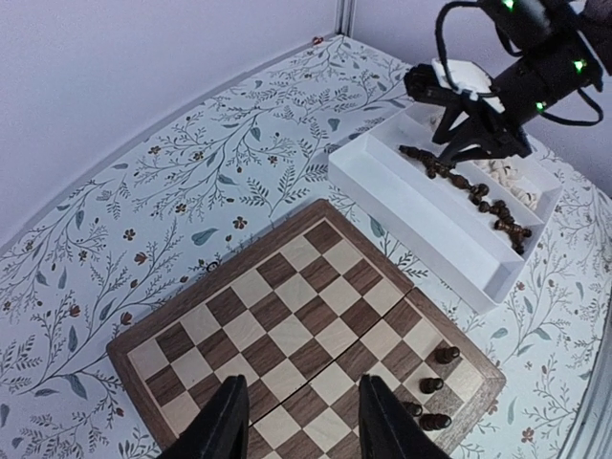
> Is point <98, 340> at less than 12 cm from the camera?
no
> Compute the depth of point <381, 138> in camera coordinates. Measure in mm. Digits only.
453
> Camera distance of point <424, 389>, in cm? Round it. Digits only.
25
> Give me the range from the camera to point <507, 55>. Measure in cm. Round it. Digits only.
47
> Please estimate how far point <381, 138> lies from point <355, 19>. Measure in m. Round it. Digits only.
0.42
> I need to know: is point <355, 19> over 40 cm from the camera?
yes
